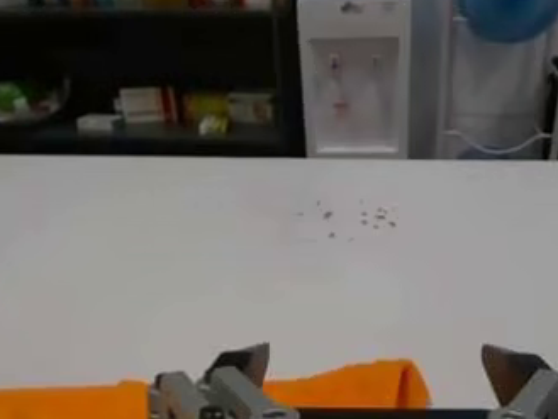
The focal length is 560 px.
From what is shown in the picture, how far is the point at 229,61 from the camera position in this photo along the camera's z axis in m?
1.941

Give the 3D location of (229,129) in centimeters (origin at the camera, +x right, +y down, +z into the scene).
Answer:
(-15.2, -25.8, 185.0)

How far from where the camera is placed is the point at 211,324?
44.0 centimetres

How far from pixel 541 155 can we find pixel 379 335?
4.952ft

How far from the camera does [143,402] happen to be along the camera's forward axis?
0.366m

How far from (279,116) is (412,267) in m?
1.414

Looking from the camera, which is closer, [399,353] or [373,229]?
[399,353]

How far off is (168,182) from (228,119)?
1205 mm

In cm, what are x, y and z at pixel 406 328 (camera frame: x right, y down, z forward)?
(9.7, 9.0, 41.1)

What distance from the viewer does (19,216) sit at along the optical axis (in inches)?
25.22

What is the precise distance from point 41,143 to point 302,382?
5.786ft

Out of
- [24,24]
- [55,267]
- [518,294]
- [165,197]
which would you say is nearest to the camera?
[518,294]

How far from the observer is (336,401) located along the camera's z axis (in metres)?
0.354

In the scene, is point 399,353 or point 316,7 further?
point 316,7

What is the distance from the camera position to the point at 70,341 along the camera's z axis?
17.31 inches

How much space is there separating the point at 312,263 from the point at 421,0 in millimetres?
1487

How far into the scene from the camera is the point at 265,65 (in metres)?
1.919

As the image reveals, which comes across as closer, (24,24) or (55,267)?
(55,267)

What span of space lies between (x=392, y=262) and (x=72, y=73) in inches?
73.53

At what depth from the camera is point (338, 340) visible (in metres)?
0.408

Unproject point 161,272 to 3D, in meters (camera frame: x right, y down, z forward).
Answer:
(-0.102, 0.056, 0.512)

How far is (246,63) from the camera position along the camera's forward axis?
6.334ft

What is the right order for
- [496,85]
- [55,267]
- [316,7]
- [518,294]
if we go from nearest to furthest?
[518,294] < [55,267] < [316,7] < [496,85]
